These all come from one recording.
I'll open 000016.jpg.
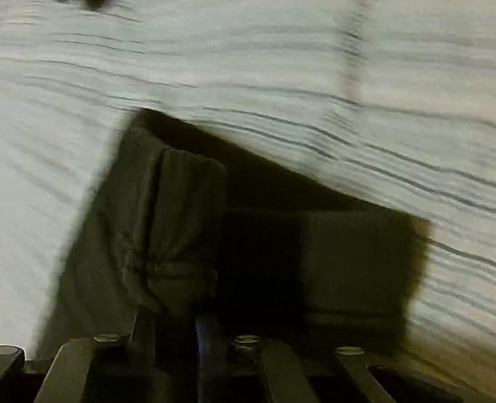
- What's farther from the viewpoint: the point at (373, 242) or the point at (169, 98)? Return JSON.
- {"answer": "point at (169, 98)"}
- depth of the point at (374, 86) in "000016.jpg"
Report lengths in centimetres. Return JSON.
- {"answer_cm": 22.8}
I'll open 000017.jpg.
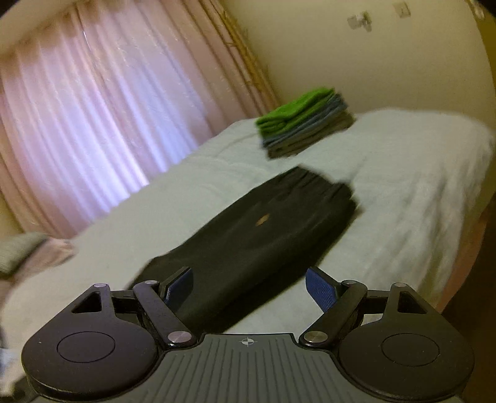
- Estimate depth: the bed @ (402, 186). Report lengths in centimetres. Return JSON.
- {"answer_cm": 29.4}
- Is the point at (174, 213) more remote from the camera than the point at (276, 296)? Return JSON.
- {"answer": true}
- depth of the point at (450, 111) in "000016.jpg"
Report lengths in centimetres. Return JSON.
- {"answer_cm": 19.5}
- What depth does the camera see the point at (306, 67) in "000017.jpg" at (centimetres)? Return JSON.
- {"answer_cm": 171.9}
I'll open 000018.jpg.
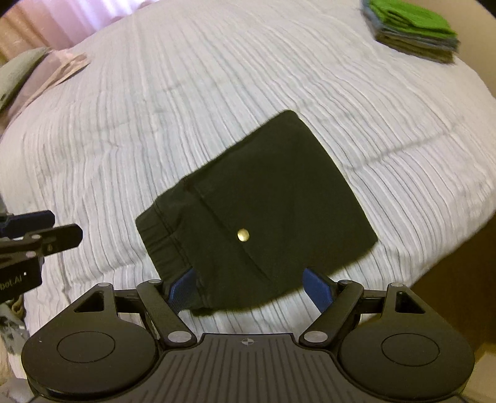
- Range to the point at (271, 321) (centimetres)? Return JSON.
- {"answer_cm": 30.1}
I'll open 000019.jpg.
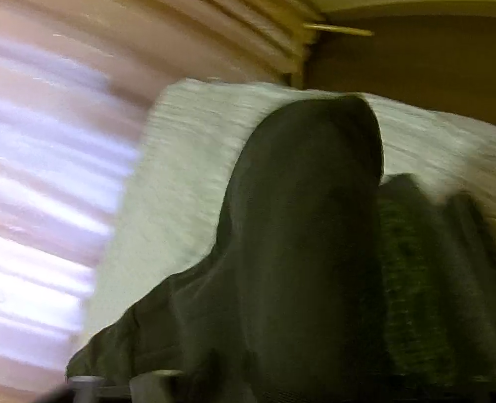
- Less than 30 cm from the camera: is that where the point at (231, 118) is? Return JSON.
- {"answer": false}
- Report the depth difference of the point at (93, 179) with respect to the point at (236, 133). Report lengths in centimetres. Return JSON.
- {"answer_cm": 93.9}
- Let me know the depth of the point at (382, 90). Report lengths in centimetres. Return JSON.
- {"answer_cm": 135.6}
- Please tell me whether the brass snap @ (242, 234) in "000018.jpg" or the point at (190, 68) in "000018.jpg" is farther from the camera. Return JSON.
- {"answer": "point at (190, 68) in \"000018.jpg\""}
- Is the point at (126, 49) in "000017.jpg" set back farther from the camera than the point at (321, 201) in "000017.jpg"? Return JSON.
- {"answer": true}
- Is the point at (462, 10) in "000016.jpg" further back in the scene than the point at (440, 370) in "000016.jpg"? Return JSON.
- {"answer": true}
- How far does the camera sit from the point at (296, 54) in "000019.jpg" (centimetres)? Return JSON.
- {"answer_cm": 181.9}
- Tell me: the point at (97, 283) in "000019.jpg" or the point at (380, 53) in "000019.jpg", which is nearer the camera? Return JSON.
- {"answer": "point at (97, 283) in \"000019.jpg\""}
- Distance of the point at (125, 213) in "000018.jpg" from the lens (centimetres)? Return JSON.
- {"answer_cm": 37.9}
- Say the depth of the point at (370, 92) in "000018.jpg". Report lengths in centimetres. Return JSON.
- {"answer_cm": 42.0}
